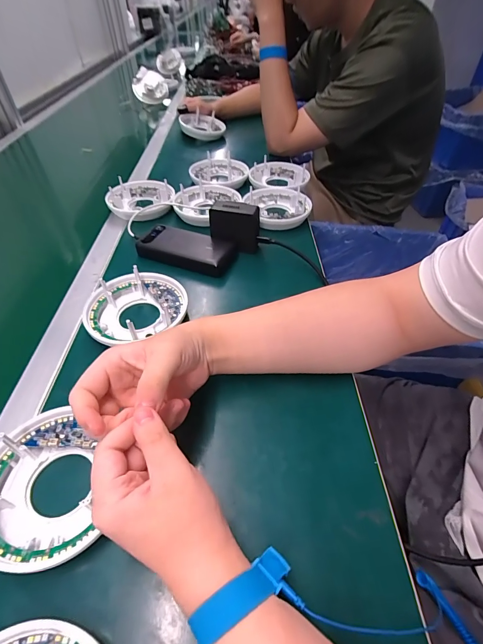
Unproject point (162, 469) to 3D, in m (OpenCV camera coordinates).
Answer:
(-0.054, 0.100, 0.223)

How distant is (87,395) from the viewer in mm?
257

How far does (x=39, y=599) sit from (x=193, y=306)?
0.326 m

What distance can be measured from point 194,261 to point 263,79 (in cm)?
47.5

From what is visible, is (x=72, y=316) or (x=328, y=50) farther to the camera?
(x=328, y=50)

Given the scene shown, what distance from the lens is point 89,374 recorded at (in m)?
0.270

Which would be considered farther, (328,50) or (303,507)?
(328,50)

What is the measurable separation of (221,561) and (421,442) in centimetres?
35.5

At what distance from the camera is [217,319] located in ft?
1.144

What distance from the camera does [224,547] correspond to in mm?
219

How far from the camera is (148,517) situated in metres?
0.211

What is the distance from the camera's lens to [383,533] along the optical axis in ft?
0.911

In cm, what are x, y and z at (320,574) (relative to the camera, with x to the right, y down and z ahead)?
(6.2, 19.6, 25.5)

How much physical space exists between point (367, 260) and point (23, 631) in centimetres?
94.3

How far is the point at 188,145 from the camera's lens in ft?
2.934

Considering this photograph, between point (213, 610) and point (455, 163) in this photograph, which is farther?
point (455, 163)

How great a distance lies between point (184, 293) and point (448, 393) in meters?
0.423

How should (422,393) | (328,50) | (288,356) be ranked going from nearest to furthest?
(288,356), (422,393), (328,50)

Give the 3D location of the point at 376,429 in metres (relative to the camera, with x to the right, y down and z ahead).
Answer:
(0.194, 0.155, 0.473)

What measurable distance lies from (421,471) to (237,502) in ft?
0.915

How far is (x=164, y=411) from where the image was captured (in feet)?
0.909

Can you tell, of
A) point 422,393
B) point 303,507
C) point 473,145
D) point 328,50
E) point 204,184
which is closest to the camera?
point 303,507

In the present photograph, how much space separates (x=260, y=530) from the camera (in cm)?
27.3
